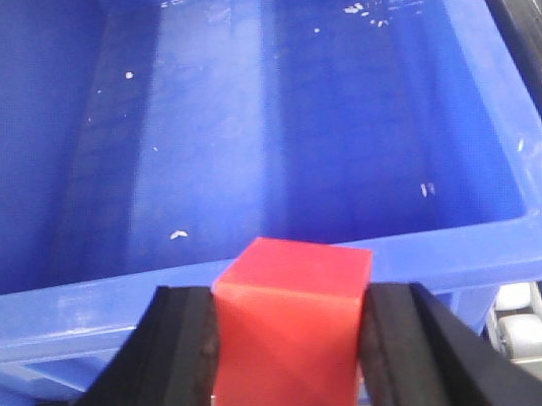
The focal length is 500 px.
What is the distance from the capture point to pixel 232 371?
0.11 m

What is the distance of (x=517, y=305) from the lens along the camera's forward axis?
1.088ft

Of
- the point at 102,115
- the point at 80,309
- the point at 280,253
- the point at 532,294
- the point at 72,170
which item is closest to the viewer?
the point at 280,253

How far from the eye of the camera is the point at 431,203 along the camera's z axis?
363 millimetres

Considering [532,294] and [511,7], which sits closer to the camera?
[532,294]

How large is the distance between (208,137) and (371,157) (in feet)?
0.49

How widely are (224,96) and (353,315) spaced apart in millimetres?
400

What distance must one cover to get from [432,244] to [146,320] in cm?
11.0

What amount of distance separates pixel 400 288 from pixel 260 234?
0.28m

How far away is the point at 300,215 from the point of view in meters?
0.39

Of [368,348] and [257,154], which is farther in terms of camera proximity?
[257,154]

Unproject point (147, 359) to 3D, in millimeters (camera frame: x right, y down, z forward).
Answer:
(-20, 26, 86)

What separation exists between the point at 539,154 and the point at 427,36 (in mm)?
148

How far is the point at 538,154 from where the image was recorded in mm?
180

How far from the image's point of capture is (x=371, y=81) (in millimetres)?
444

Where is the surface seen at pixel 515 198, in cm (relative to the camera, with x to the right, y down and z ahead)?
(9.0, -0.2, 18.2)

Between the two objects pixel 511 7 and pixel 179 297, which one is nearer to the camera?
pixel 179 297

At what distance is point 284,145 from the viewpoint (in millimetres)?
426

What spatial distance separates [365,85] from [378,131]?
0.06 m

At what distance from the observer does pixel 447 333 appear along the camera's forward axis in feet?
0.28

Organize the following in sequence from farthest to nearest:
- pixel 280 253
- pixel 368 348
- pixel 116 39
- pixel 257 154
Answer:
pixel 116 39, pixel 257 154, pixel 280 253, pixel 368 348

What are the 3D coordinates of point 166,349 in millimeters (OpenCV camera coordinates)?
(-18, 25, 88)

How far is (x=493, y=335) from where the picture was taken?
322 millimetres
